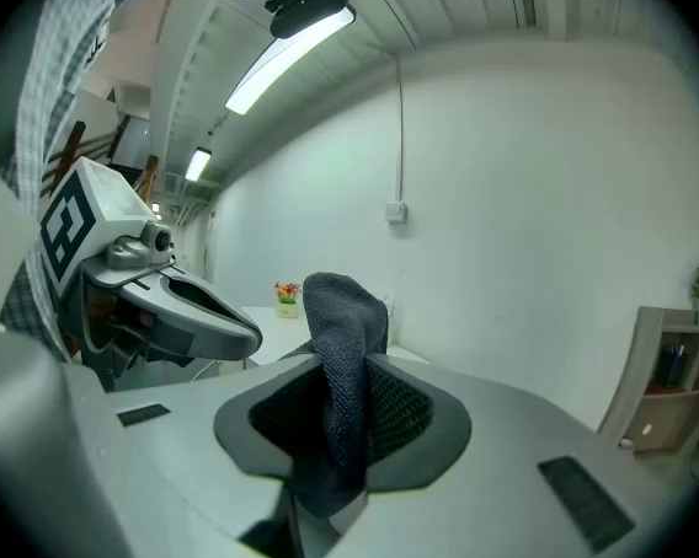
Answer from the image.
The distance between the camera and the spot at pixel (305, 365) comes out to 8.6 cm.
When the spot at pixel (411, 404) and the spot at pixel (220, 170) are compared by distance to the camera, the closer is the spot at pixel (411, 404).
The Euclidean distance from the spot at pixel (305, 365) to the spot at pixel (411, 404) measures 5.1 cm.
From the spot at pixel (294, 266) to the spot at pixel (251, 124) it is 201.3 cm.
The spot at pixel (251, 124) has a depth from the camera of 169.9 cm.
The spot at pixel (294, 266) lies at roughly 132.4 cm from the camera.
